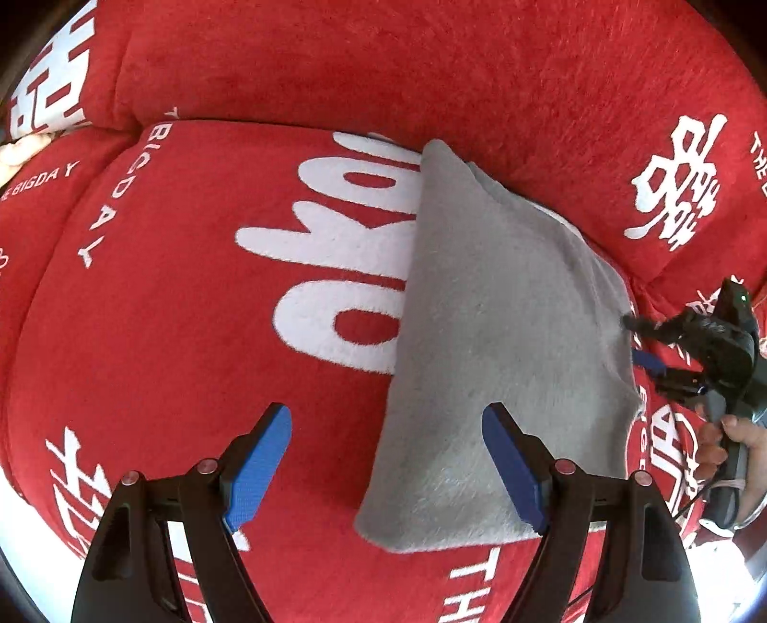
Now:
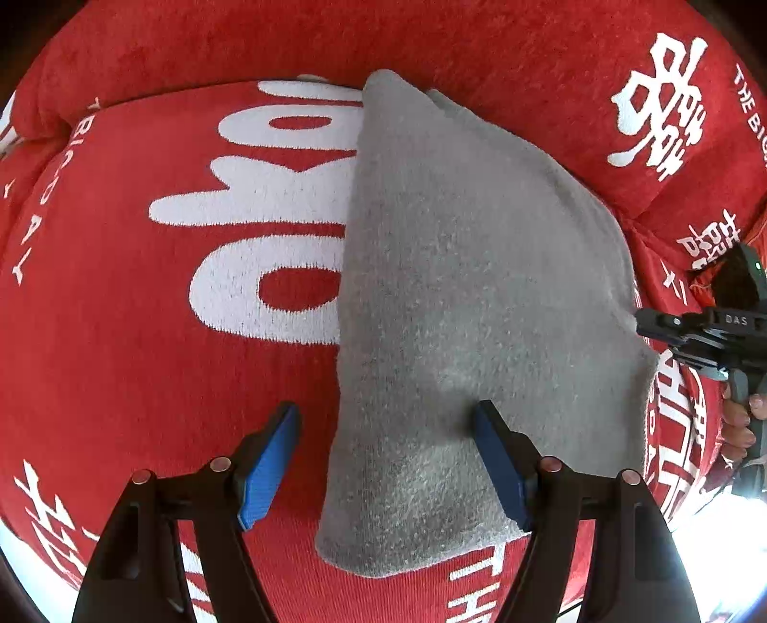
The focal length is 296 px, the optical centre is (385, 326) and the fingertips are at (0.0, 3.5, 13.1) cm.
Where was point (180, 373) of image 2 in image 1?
[260, 379]
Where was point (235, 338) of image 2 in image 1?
[311, 358]
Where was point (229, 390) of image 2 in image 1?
[304, 399]
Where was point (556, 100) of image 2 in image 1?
[584, 182]
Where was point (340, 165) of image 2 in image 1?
[402, 227]
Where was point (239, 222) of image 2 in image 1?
[319, 264]
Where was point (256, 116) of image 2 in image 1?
[332, 166]
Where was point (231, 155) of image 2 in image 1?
[311, 201]
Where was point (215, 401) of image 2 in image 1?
[291, 406]
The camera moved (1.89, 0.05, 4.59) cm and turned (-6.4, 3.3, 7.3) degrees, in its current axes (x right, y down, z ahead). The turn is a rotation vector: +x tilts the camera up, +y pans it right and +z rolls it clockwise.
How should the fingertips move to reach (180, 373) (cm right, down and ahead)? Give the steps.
Match in image 1: (260, 379)
Lens distortion: too large to triangulate
Estimated depth ≈ 11.8 cm
Right of the camera ≈ -10.0 cm
Down from the camera ≈ 2.3 cm
Offset = (right, down, depth) − fingertips = (-10.0, 2.3, 11.8) − (0.0, 3.5, 13.1) = (-10.0, -1.2, -1.3) cm
If I closed now, would that point be between the fingertips? no
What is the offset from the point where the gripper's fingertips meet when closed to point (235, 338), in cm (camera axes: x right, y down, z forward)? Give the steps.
Match in image 1: (311, 358)
Lens distortion: too large to triangulate
Estimated depth ≈ 12.9 cm
Right of the camera ≈ -7.2 cm
Down from the camera ≈ 0.6 cm
Offset = (right, down, depth) − fingertips = (-7.2, 0.6, 12.9) − (0.0, 3.5, 13.1) = (-7.2, -2.9, -0.2) cm
If I closed now, would that point be between the fingertips? no
